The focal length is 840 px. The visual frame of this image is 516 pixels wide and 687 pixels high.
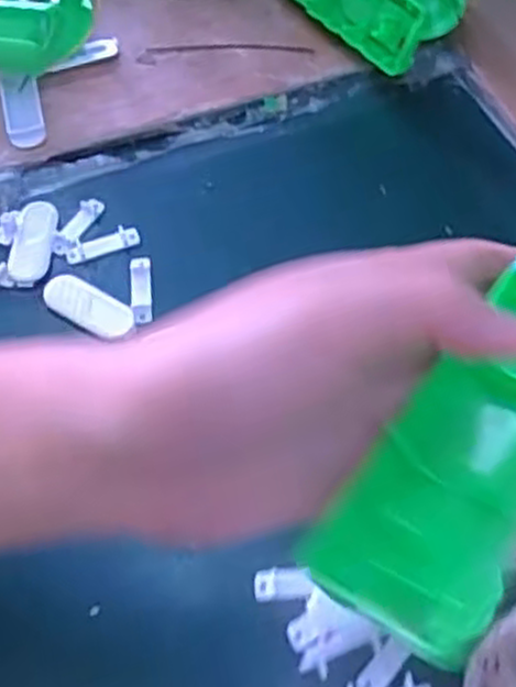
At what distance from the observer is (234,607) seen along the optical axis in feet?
1.35

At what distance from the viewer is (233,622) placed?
410 mm

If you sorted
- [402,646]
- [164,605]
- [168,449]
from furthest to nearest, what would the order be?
[164,605], [402,646], [168,449]

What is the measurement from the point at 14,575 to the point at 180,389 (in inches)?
8.93

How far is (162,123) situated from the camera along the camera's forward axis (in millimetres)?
466

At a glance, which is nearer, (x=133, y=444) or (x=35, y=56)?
(x=133, y=444)

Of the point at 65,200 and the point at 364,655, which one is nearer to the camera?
the point at 364,655

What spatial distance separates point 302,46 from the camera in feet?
1.63

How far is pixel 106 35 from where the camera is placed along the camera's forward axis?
0.49 metres

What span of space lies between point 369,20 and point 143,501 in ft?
1.18

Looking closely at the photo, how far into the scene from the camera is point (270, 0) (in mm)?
516

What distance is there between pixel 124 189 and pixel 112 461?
272mm

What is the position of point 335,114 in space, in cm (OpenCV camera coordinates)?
(4.5, -13.5, 48.4)

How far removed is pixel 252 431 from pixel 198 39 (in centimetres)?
36.3

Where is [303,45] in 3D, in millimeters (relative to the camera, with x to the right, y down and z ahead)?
(27, -183, 499)

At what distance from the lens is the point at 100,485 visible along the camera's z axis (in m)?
0.21

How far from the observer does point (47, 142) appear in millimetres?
451

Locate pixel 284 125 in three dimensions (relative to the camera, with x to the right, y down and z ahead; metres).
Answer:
(0.015, -0.127, 0.477)

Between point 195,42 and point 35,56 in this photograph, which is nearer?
point 35,56

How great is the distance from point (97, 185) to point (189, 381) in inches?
11.11

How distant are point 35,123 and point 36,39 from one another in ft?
0.15

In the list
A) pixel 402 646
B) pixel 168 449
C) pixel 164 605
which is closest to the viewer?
pixel 168 449

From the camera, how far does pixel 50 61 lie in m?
0.46
